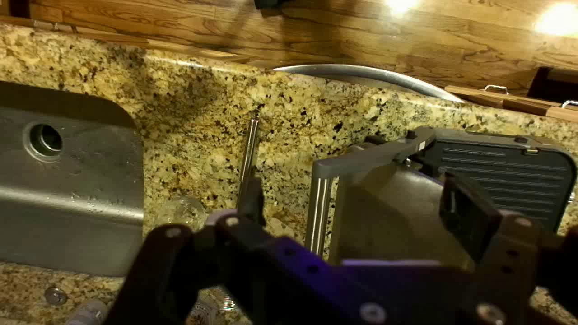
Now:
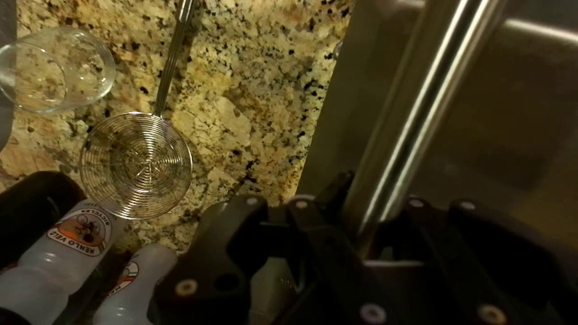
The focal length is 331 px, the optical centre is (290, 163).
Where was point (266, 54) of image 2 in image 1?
[297, 188]
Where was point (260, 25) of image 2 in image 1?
[291, 172]
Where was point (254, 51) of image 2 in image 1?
[289, 187]
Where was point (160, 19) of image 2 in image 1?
[229, 179]
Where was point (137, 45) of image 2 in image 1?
[216, 196]
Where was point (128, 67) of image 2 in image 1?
[212, 209]
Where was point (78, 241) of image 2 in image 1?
out of view
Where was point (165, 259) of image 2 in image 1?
out of view
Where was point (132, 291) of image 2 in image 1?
out of view
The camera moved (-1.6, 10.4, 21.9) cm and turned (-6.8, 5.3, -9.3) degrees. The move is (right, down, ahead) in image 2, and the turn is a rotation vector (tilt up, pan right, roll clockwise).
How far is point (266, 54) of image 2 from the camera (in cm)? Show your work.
Same point in image 1: (297, 188)
Lens distortion: small
With the camera's turn undone = (297, 188) rotated by (6.8, -5.3, 9.3) degrees = (266, 147)
Disparity in y = 147 - 54 = 93 px
Pixels from centre = 147 - 163 = -16 px
Depth = (focal length × move down - pixels from centre × move ahead) / disparity = (331 × 10.4 - (-16) × 21.9) / 93 = (3442.4 - (-350.4)) / 93 = 3792.8 / 93 = 40.8 cm
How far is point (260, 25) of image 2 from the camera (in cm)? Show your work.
Same point in image 1: (291, 172)
Lens distortion: small
With the camera's turn undone = (291, 172) rotated by (6.8, -5.3, 9.3) degrees = (262, 130)
Disparity in y = 130 - 25 = 105 px
Pixels from centre = 130 - 163 = -33 px
Depth = (focal length × move down - pixels from centre × move ahead) / disparity = (331 × 10.4 - (-33) × 21.9) / 105 = (3442.4 - (-722.7)) / 105 = 4165.1 / 105 = 39.7 cm
